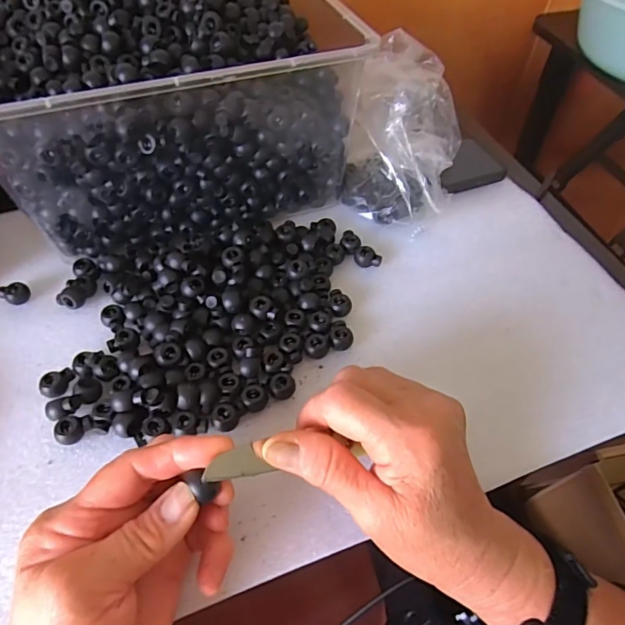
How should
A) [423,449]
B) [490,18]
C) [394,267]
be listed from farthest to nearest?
[490,18] > [394,267] > [423,449]

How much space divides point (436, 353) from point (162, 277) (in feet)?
0.691

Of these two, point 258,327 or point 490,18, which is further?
point 490,18

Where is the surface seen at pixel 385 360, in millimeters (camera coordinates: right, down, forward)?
(52, 34, 343)

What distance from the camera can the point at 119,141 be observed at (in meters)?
0.335

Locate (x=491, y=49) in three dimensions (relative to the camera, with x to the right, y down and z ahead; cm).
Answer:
(28.2, -41.5, 75.9)

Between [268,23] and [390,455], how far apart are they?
1.221ft

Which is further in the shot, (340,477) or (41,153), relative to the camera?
(41,153)

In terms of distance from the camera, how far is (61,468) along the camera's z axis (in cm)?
29.7

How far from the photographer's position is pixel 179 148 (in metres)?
0.352

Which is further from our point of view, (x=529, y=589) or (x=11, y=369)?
(x=11, y=369)

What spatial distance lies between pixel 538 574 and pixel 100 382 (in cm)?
28.0

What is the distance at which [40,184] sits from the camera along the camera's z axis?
1.118 ft

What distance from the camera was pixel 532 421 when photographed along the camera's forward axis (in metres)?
0.317

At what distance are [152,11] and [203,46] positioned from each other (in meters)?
0.058

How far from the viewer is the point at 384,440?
22.4cm

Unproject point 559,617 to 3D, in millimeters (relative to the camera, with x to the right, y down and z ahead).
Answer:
(121, 149, 235)

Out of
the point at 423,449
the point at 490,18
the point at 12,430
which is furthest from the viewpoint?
the point at 490,18

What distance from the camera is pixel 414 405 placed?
236 millimetres

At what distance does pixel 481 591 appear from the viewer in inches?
9.13

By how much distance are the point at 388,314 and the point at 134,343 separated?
189 millimetres

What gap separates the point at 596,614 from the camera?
0.789 ft

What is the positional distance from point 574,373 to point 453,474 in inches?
6.46
